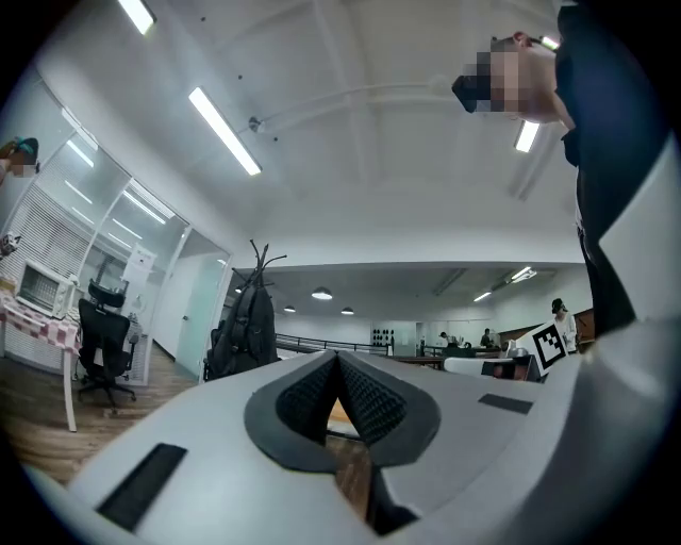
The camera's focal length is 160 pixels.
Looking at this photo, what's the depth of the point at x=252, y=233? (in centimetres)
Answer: 308
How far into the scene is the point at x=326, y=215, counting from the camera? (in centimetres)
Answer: 268
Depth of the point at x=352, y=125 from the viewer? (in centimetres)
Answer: 177
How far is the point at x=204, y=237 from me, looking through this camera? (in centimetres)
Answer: 216
